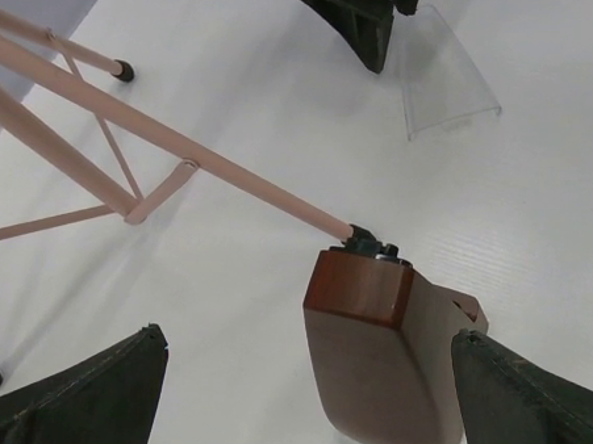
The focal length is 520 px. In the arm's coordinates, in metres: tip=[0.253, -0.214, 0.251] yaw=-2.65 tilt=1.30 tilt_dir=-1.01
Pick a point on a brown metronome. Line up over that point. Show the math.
Brown metronome: at (383, 325)
Where the gripper would land: (380, 411)
Gap right in the image ≈ 0.016 m
Gap up in the image ≈ 0.017 m
Image right, in the arm's axes = (cos(yaw), sin(yaw)) = (cos(-2.65), sin(-2.65)) = (-0.882, -0.472)
Image up, in the arm's axes = (-sin(yaw), cos(yaw)) = (0.472, -0.882)
Move = gap right * image right + gap up * image up = 0.016 * (-0.882, -0.472) + 0.017 * (0.472, -0.882) = (-0.006, -0.023) m
New position = tip + move = (0.253, -0.214) + (-0.006, -0.023) = (0.247, -0.237) m
Distance to move = sqrt((-0.006)^2 + (-0.023)^2) = 0.024 m
Lined up before moving (within 0.02 m)? 0.024 >= 0.02, so no
